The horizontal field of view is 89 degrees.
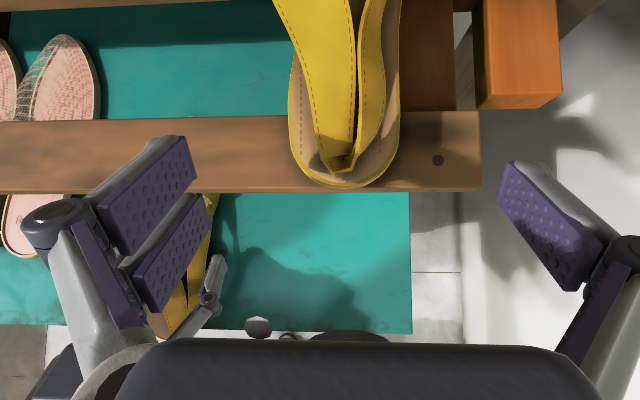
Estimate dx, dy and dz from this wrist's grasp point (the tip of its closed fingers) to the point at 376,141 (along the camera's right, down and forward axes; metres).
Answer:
(0.020, -0.024, 0.040)

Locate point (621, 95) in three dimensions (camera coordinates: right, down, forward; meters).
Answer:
(0.440, -0.153, 0.476)

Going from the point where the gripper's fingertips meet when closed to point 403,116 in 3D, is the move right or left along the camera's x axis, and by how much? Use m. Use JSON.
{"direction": "right", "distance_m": 0.039}

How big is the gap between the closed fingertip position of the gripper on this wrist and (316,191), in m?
0.074

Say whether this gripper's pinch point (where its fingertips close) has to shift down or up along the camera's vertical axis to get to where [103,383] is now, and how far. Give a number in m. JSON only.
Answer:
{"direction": "down", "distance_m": 0.032}

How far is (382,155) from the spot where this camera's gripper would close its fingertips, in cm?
4.8

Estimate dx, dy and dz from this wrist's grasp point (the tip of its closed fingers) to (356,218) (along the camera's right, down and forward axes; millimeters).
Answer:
(29, 27, 216)

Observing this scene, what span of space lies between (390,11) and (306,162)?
0.099 metres

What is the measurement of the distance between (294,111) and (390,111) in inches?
2.03

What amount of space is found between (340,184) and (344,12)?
0.083 meters

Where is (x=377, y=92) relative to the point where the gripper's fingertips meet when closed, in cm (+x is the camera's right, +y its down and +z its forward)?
(1.8, -4.6, 2.8)

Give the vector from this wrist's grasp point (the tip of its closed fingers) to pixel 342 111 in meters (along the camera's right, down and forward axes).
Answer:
(0.001, -0.036, 0.027)

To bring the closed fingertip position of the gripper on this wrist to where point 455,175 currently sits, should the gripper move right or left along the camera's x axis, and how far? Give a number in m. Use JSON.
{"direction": "right", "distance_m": 0.068}

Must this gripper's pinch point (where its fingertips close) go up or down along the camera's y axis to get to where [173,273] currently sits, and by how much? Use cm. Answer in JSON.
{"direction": "down", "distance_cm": 3.3}

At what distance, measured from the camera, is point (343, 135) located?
16.0 centimetres

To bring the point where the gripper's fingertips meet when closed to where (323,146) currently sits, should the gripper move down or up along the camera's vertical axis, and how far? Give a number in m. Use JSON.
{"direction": "up", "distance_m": 0.019}

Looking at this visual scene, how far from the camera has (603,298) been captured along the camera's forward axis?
0.069 m

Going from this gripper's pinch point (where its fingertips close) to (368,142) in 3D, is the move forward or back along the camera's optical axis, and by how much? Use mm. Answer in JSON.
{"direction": "forward", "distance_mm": 30}

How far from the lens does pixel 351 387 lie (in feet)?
0.066

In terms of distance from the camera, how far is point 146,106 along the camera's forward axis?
0.379m
